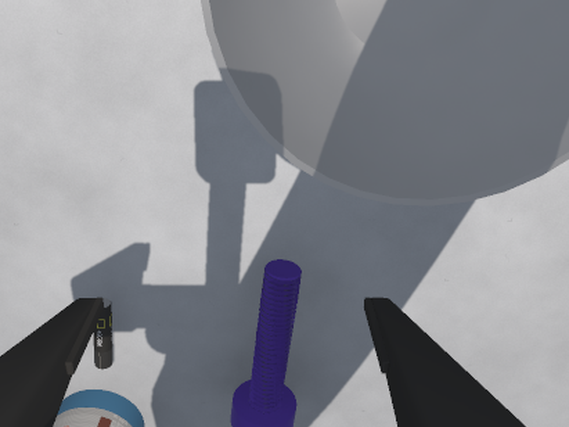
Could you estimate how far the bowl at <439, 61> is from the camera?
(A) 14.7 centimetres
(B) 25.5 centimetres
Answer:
(B)
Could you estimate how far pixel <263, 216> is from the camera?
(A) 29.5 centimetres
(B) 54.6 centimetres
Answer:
(A)
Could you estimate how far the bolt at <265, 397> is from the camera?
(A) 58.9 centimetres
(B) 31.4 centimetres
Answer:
(B)
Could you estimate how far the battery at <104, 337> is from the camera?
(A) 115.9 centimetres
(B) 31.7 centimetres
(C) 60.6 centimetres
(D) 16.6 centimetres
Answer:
(B)
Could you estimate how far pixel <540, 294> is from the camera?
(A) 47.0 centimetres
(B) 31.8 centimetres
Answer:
(B)
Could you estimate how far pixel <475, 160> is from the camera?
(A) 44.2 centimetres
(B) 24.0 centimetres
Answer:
(B)
